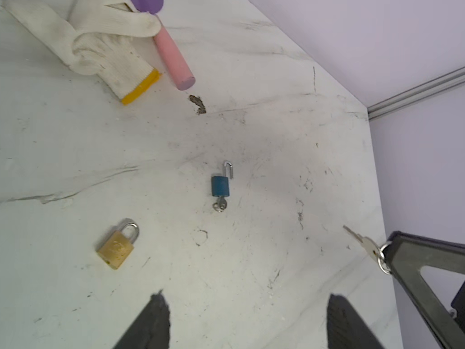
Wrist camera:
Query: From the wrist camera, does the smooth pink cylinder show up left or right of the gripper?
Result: left
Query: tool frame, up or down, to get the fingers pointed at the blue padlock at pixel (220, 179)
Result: down
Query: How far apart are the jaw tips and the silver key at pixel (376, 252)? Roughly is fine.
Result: 10 centimeters
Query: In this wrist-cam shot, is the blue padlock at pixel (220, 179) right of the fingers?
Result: nope
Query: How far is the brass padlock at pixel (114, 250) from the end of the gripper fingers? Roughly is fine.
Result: 24 centimeters
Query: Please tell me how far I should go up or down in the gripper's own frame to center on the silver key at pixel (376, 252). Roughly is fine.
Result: down 4 centimeters
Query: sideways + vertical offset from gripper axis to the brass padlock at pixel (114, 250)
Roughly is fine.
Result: left 13 centimeters / down 13 centimeters
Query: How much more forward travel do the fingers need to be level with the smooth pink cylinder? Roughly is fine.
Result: 32 centimeters
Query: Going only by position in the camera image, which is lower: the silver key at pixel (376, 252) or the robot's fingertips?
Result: the robot's fingertips
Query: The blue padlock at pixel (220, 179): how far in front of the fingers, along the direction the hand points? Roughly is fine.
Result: 28 centimeters
